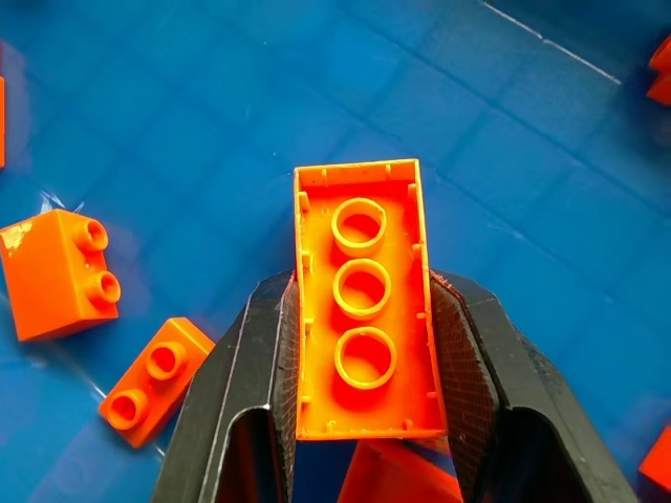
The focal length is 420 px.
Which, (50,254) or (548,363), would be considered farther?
(50,254)

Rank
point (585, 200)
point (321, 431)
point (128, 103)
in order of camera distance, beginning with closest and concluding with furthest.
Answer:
point (321, 431) → point (585, 200) → point (128, 103)

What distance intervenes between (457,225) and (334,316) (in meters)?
0.043

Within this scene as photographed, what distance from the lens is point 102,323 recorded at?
0.384ft

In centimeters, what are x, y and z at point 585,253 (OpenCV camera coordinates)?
(6.6, 0.1, 10.6)

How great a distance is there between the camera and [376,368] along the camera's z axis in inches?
3.56

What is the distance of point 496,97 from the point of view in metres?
0.116

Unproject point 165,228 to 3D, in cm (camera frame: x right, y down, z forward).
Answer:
(-4.8, -0.6, 12.1)

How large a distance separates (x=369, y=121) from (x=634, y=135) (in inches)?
2.80

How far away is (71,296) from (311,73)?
0.090 m

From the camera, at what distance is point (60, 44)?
134 millimetres

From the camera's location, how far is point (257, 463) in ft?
0.204

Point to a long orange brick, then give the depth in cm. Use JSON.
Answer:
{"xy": [362, 299], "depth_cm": 9.6}

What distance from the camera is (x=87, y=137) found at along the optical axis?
0.417 feet

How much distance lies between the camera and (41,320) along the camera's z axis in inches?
4.10

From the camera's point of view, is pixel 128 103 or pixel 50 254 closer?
pixel 50 254

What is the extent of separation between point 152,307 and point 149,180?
38 millimetres

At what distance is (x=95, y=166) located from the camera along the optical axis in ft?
0.412
